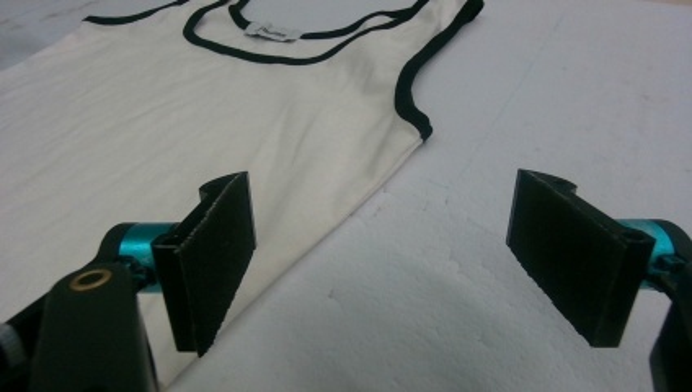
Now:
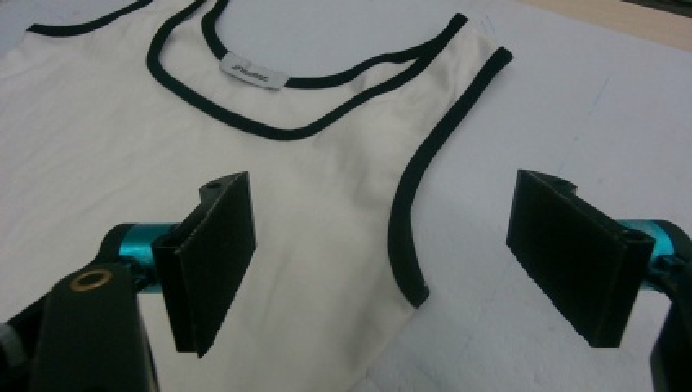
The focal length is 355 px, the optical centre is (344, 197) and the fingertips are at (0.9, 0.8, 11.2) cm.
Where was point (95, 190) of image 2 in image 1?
[143, 106]
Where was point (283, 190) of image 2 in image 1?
[304, 90]
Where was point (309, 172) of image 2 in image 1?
[324, 79]
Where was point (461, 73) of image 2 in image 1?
[444, 13]
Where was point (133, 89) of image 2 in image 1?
[172, 49]
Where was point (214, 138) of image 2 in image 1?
[243, 69]
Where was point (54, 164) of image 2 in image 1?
[106, 94]
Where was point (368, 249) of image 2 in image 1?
[378, 114]
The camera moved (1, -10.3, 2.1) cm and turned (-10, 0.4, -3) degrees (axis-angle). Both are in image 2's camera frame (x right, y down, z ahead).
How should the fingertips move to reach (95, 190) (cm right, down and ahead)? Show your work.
Match in image 1: (143, 106)
Lens distortion: small
With the camera's turn undone = (143, 106) rotated by (10, -0.4, 3) degrees = (133, 24)
Disparity in y = 24 - 190 = -166 px
Pixels from centre = 24 - 197 = -173 px
Depth = (focal length * move down - pixels from centre * move ahead) / disparity = (355 * (-10.3) - (-173) * 2.1) / (-166) = (-3656.5 - (-363.3)) / (-166) = -3293.2 / (-166) = 19.8 cm
Right of the camera = (x - centre x) * depth / focal length = (95 - 344) * 19.8 / 355 = -13.9 cm
Down from the camera = (y - centre y) * depth / focal length = (190 - 197) * 19.8 / 355 = -0.4 cm
From the fingertips = (right, down, depth) - fingertips = (-13.9, -0.4, 19.8) - (0.9, 0.8, 11.2) = (-14.8, -1.2, 8.6) cm
Between the fingers? no
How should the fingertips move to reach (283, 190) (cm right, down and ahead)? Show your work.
Match in image 1: (304, 90)
Lens distortion: small
With the camera's turn undone = (304, 90) rotated by (10, -0.4, 3) degrees = (306, 16)
Disparity in y = 16 - 190 = -174 px
Pixels from centre = 16 - 197 = -181 px
Depth = (focal length * move down - pixels from centre * move ahead) / disparity = (355 * (-10.3) - (-181) * 2.1) / (-174) = (-3656.5 - (-380.1)) / (-174) = -3276.4 / (-174) = 18.8 cm
Right of the camera = (x - centre x) * depth / focal length = (283 - 344) * 18.8 / 355 = -3.2 cm
Down from the camera = (y - centre y) * depth / focal length = (190 - 197) * 18.8 / 355 = -0.4 cm
From the fingertips = (right, down, depth) - fingertips = (-3.2, -0.4, 18.8) - (0.9, 0.8, 11.2) = (-4.1, -1.2, 7.6) cm
Between the fingers? no
